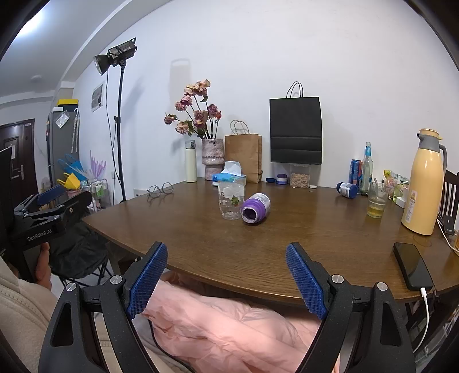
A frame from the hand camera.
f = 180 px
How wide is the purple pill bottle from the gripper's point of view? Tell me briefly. The purple pill bottle is roughly 6.3 cm across.
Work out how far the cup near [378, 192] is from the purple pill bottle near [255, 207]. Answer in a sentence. In the real scene, the cup near [378, 192] and the purple pill bottle near [255, 207] are separated by 42.0 cm, point to point.
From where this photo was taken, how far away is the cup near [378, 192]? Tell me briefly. The cup near [378, 192] sits 41.2 cm from the camera.
